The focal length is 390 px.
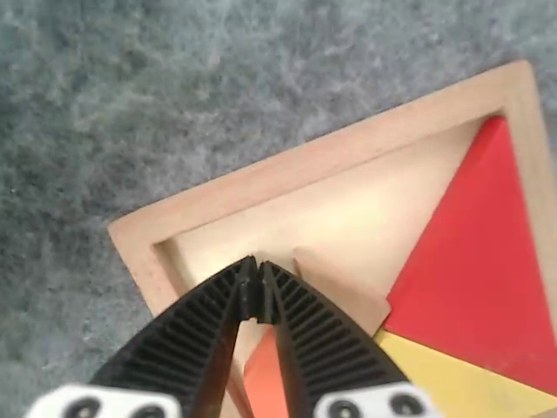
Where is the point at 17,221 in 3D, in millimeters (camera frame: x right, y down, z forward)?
(-76, 5, 118)

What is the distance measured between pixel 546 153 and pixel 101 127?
127mm

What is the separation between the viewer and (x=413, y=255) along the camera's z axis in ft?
0.405

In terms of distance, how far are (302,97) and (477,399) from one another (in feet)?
0.367

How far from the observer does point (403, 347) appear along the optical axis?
0.124 metres

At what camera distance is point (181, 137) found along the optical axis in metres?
0.113

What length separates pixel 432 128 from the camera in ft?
0.370

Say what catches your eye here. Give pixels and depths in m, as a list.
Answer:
- square wooden tray (287, 174): 0.114 m

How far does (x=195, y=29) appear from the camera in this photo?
0.106 m

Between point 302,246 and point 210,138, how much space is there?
0.142ft

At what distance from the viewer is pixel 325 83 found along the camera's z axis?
11.1cm

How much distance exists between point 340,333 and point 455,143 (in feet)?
0.215

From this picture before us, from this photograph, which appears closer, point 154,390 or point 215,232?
point 154,390

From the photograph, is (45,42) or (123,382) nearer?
(123,382)

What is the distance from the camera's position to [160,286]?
0.389 feet

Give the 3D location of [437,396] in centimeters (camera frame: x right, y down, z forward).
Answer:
(5.3, 6.2, 12.8)

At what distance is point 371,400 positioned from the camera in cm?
7.4

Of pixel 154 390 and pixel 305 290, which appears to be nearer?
pixel 154 390
